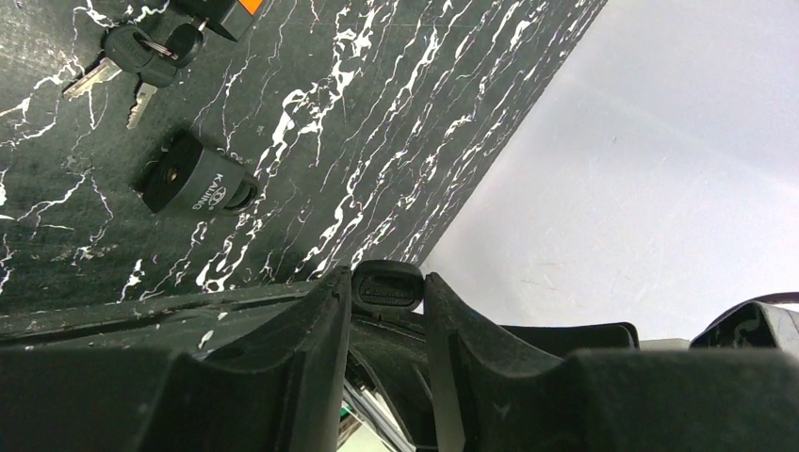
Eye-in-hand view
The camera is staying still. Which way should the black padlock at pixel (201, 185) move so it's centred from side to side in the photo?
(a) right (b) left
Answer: a
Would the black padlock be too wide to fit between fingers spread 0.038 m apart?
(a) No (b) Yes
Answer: b
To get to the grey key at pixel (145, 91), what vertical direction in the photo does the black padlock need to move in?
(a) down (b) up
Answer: b
